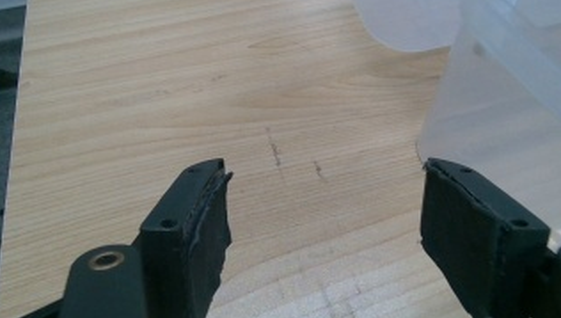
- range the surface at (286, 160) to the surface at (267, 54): 96mm
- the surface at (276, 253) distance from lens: 192mm
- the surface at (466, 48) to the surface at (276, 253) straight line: 128mm
